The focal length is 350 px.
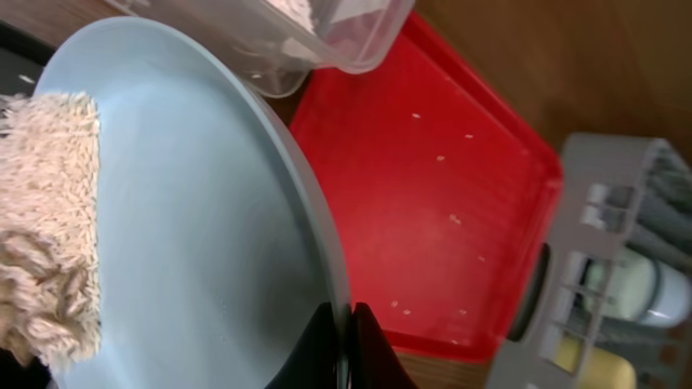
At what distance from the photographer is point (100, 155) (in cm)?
15.1

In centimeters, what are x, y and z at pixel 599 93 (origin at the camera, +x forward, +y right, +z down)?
(53.9, 39.3, -15.9)

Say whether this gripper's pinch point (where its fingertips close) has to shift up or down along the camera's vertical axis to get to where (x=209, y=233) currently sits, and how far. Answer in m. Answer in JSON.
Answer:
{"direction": "up", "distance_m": 0.020}

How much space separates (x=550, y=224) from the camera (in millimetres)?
494

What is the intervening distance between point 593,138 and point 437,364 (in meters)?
0.373

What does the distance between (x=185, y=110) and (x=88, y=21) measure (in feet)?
0.475

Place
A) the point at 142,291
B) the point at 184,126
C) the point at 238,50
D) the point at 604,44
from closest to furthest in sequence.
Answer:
1. the point at 184,126
2. the point at 142,291
3. the point at 238,50
4. the point at 604,44

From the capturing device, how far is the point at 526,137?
0.440m

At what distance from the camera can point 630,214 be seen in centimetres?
42.6

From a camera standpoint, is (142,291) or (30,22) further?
(30,22)

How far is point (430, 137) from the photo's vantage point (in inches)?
14.32

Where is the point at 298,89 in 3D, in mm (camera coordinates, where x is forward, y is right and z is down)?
(279, -38, -85)

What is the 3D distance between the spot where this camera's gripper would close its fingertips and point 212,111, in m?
0.080

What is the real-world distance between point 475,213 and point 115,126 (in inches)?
14.85

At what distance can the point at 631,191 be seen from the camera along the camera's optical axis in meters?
0.434

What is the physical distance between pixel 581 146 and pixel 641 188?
0.094 metres

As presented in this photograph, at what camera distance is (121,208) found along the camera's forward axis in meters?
0.151

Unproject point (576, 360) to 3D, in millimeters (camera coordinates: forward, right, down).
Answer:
(436, 289, 208)

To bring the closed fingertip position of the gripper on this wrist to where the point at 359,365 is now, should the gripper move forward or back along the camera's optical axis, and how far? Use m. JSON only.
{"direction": "back", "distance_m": 0.033}

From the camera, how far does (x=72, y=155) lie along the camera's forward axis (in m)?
0.152

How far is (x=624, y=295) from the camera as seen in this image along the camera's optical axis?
48.9 centimetres

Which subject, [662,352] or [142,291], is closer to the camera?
[142,291]

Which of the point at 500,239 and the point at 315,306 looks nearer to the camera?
the point at 315,306

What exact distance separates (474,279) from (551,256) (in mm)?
132

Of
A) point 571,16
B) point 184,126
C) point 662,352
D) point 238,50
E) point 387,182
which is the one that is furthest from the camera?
point 662,352

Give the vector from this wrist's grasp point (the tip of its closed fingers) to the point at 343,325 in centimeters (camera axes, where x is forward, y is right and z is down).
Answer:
(-1.4, 0.0, -0.3)

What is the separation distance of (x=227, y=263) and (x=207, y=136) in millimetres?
45
